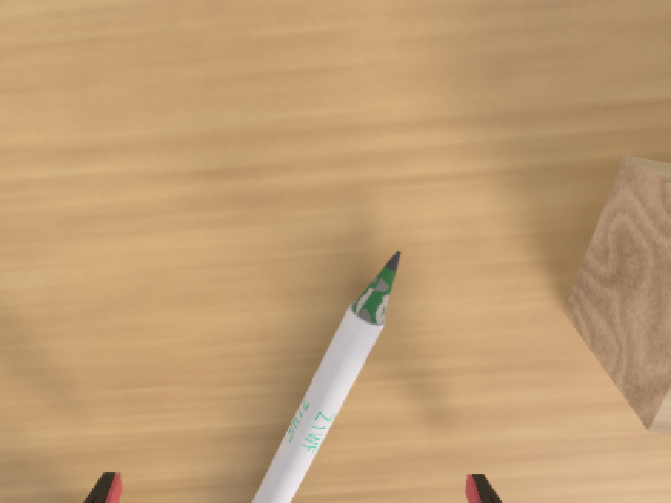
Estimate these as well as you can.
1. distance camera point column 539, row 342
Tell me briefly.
137 millimeters from the camera.
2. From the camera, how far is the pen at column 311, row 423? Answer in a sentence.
Its depth is about 135 millimeters.
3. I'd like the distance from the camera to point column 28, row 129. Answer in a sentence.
Point column 28, row 129 sits about 112 millimeters away.
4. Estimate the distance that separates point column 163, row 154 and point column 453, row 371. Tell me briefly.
79 millimeters or so.
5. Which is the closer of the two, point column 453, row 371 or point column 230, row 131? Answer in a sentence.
Point column 230, row 131 sits closer.
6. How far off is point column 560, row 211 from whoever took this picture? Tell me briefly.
Around 123 millimeters.
